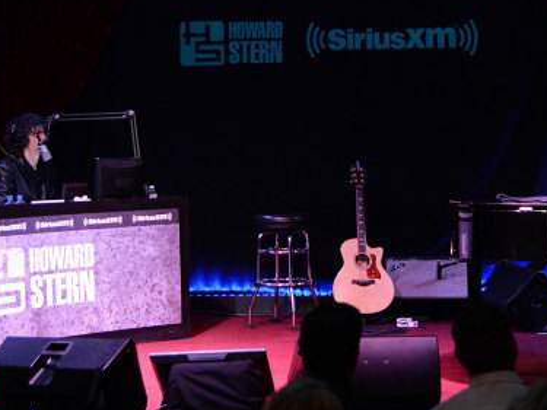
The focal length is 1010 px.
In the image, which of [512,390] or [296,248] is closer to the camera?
[512,390]

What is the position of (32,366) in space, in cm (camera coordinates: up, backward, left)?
(-76, -483, 113)

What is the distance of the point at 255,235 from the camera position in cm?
921

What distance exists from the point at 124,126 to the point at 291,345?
301cm

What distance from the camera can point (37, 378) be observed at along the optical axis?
4.84 meters

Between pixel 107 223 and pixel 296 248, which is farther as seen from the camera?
pixel 296 248

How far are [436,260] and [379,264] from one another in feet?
2.36

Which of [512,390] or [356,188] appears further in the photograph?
[356,188]

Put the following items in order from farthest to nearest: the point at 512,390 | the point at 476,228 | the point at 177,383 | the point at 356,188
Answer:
the point at 356,188 > the point at 476,228 > the point at 177,383 > the point at 512,390

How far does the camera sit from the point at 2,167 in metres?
7.91

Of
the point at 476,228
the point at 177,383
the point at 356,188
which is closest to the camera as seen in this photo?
the point at 177,383

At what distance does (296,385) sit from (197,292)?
691 centimetres

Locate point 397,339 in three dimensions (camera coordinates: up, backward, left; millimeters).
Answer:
(-639, -4796, -591)

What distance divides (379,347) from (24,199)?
3894 millimetres

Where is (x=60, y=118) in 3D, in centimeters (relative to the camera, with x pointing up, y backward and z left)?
(70, -829, 173)

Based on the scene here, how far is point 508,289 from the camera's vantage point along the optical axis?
8.09m

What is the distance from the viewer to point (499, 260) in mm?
6251

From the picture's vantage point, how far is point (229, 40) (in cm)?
917

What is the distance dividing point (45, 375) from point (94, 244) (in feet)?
8.08

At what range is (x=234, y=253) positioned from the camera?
9290 millimetres

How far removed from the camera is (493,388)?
3079 mm

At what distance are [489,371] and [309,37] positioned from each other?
6239 millimetres

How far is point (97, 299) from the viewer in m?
7.27
